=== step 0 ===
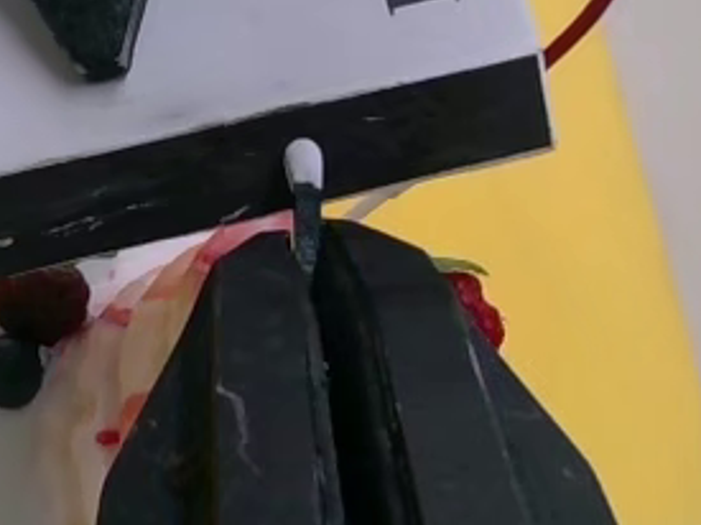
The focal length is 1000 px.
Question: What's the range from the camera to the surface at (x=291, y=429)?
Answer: Depth: 6.9 cm.

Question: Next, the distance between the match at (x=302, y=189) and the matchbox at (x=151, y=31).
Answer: Close to 2.5 cm.

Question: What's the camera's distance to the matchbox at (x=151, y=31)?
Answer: 10.8 cm from the camera.

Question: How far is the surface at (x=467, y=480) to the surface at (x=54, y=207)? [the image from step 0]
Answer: They're about 5.9 cm apart.

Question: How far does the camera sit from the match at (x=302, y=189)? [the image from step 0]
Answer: 10.6 cm.

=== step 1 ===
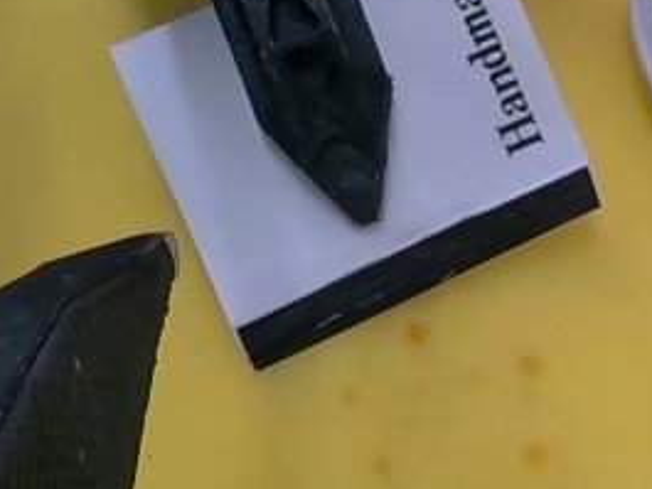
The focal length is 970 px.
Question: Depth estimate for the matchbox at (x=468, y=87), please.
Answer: Roughly 21.3 cm.

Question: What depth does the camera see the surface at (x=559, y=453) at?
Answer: The surface at (x=559, y=453) sits about 20.0 cm away.

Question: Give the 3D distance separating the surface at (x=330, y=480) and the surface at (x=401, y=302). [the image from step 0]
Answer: My estimate is 2.0 cm.

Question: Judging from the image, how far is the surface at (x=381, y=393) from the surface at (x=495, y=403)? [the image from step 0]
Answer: 0.9 cm

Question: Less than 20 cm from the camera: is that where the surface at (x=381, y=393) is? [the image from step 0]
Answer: Yep

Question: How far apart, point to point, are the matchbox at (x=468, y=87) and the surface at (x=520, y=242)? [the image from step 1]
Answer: I'd say 3.7 cm.

